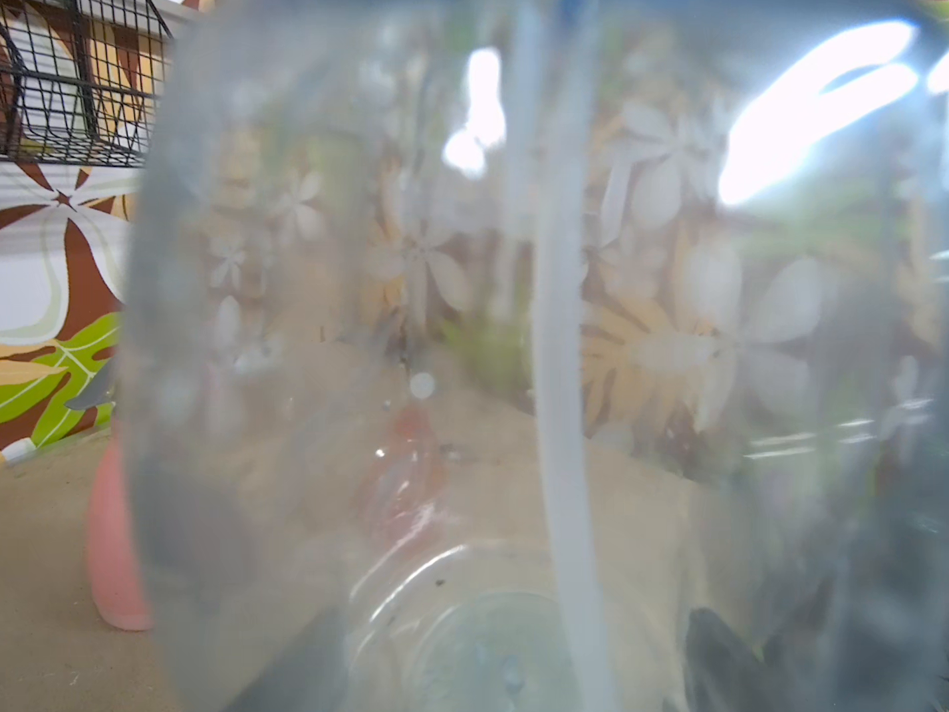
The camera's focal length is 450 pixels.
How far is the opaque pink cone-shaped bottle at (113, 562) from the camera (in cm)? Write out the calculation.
Actual size ~ 11.5 cm
Edges: (97, 470), (126, 630)
Apparent size = sqrt((126 - 97)**2 + (630 - 470)**2) = 163 px
Distance from the camera = focal length * actual size / apparent size = 450 * 11.5 / 163 = 31.7 cm
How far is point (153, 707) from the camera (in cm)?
28.8
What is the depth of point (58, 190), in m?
0.43
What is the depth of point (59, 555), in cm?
36.3
